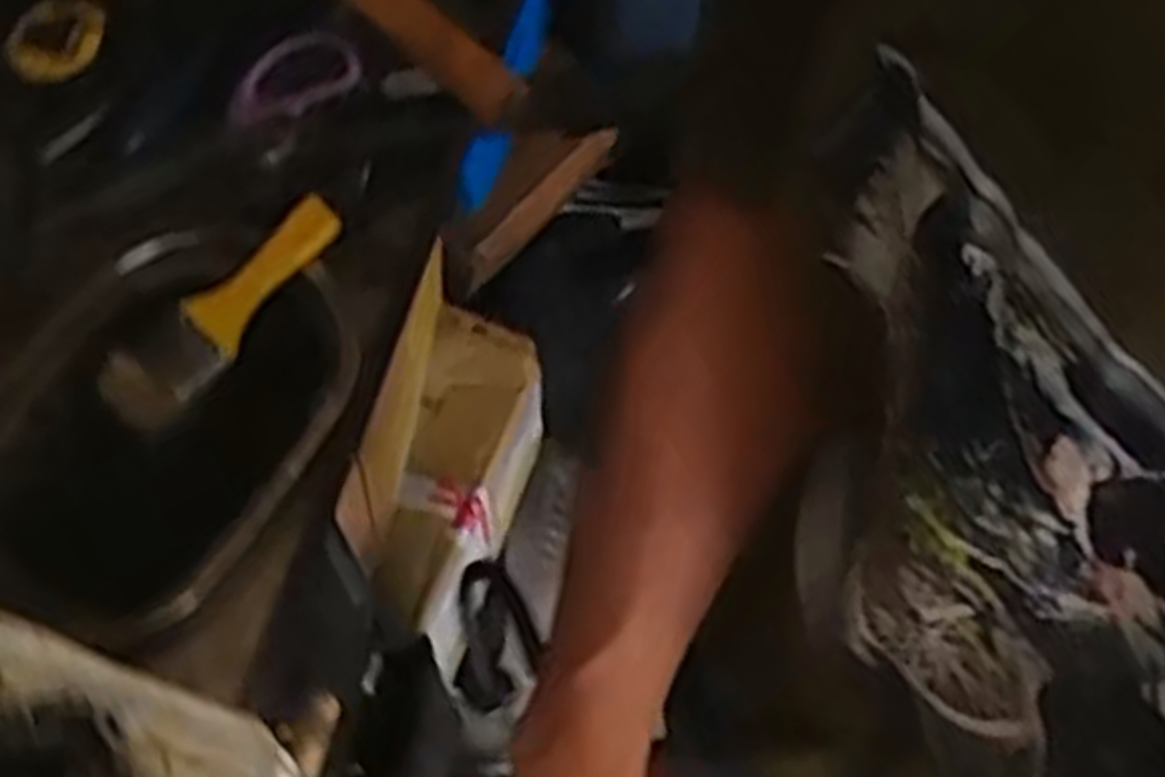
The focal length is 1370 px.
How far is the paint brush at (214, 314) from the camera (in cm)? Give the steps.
Edge pixels: (115, 413), (327, 202)
True size across the view ~ 14.8 cm
Size in the image = sqrt((327 - 115)**2 + (413 - 202)**2) = 299 px
Depth = focal length * true size / size in the image = 1370 * 14.8 / 299 = 67.8 cm
